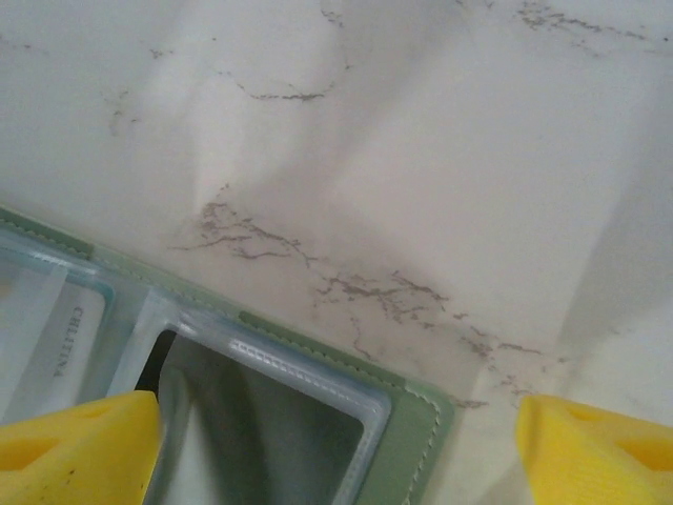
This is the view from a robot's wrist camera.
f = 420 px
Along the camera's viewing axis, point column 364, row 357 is 104 mm out.
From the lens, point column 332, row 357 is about 105 mm away.
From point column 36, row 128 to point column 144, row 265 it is 50 mm.
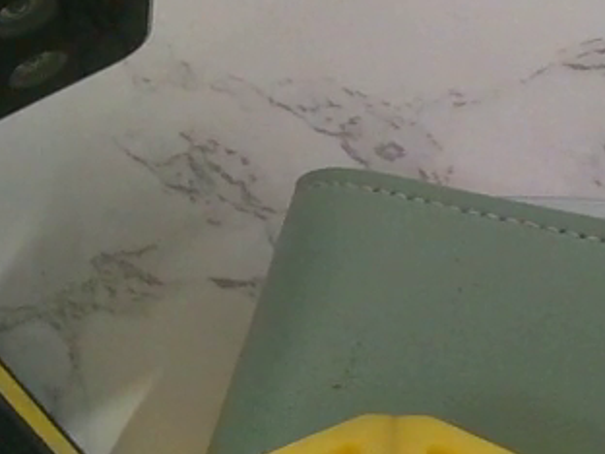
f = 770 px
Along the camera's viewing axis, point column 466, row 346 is 96 mm out.
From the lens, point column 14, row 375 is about 141 mm away.
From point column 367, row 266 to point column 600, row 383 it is 33 mm.
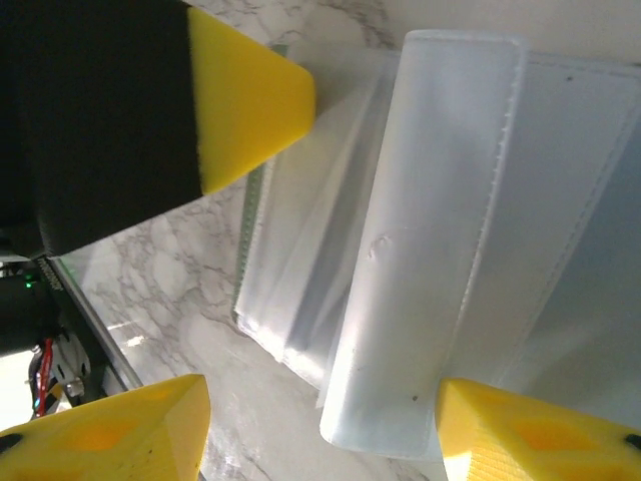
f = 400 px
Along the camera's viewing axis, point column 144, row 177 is 78 mm out.
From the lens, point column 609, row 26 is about 80 mm away.
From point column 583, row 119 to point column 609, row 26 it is 21 mm.
